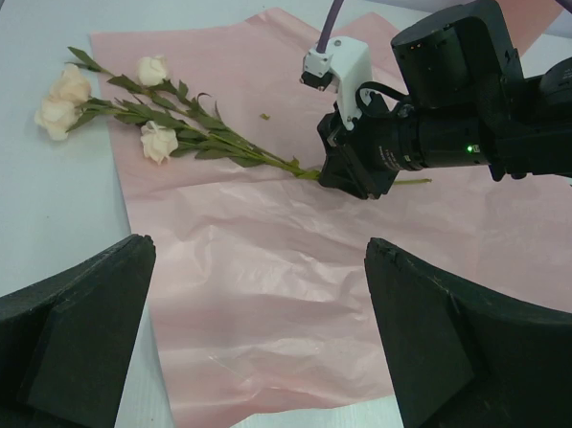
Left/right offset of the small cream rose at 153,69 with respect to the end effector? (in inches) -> 5.2 inches left.
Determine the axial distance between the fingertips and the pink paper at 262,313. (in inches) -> About 2.6 inches.
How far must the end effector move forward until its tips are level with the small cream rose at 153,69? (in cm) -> About 34.0 centimetres.
